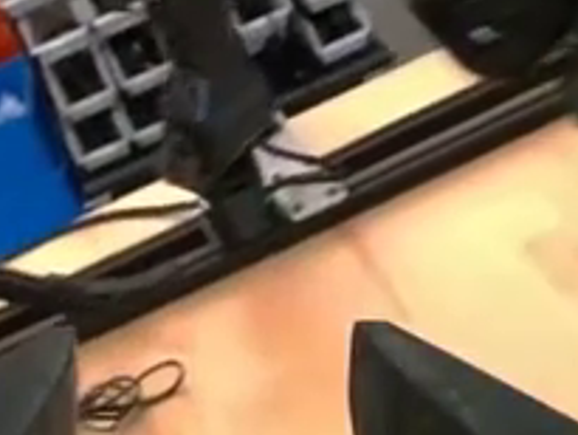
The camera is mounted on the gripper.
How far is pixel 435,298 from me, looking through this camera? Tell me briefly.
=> Pixel 435,298 has a depth from the camera of 670 mm.
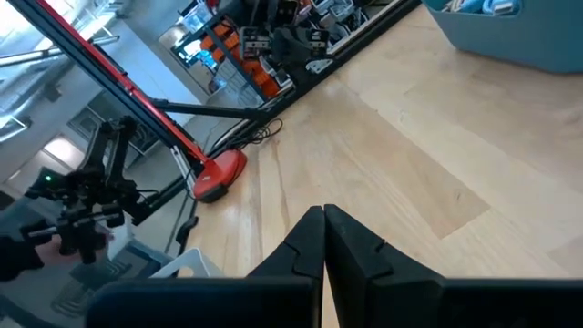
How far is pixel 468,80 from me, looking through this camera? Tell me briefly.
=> Pixel 468,80 has a depth from the camera of 328 mm.
